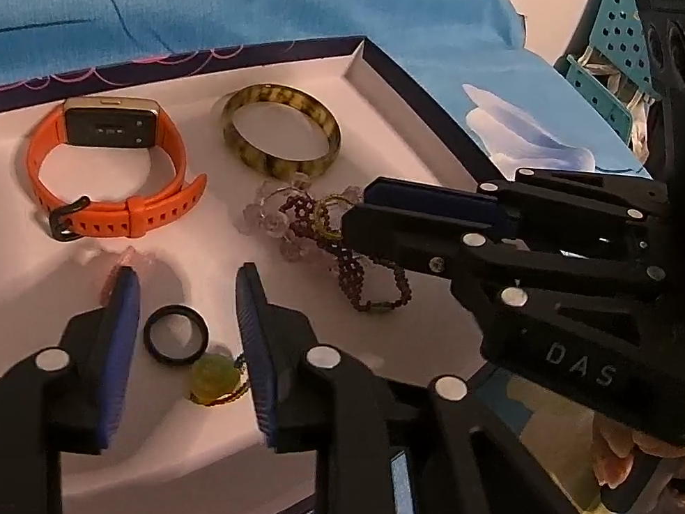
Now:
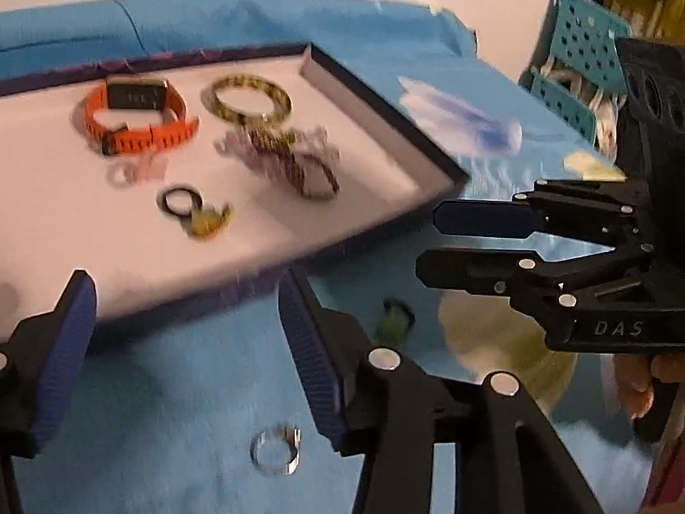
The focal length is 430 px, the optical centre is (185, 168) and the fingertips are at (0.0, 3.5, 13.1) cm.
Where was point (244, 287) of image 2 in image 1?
out of view
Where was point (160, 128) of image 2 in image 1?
[143, 200]
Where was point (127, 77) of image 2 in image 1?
[97, 97]
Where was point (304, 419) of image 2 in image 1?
out of view
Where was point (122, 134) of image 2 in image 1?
[83, 213]
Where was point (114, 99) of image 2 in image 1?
[77, 134]
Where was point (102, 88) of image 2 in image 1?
[58, 119]
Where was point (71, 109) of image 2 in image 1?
[13, 147]
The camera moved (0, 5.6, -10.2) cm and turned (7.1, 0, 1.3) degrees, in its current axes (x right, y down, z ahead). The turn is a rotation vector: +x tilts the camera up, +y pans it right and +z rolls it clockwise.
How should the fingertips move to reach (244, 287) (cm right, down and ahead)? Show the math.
Match in image 1: out of view, so can't triangulate
Depth ≈ 17.5 cm
Right of the camera ≈ 2.5 cm
Down from the camera ≈ 5.0 cm
Offset = (right, down, depth) - fingertips = (2.5, 5.0, 17.5) - (0.0, 3.5, 13.1) = (2.5, 1.5, 4.4) cm
Would the fingertips close on that exact spot? no
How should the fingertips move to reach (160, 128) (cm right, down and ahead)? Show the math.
Match in image 1: (143, 200)
Lens distortion: small
With the camera's turn undone = (143, 200) rotated by (-7.1, 0, -1.3) degrees = (144, 255)
Disparity in y = 255 - 128 = 127 px
Pixels from centre = 255 - 168 = 87 px
Depth = (focal length · move down - pixels from centre · move ahead) / disparity = (430 · 5.6 - 87 · (-10.2)) / 127 = (2408 - (-887.4)) / 127 = 3295.4 / 127 = 25.9 cm
Right of the camera = (x - centre x) · depth / focal length = (160 - 185) · 25.9 / 430 = -1.5 cm
Down from the camera = (y - centre y) · depth / focal length = (128 - 168) · 25.9 / 430 = -2.4 cm
Offset = (right, down, depth) - fingertips = (-1.5, -2.4, 25.9) - (0.0, 3.5, 13.1) = (-1.5, -5.9, 12.8) cm
Would the fingertips close on that exact spot? no
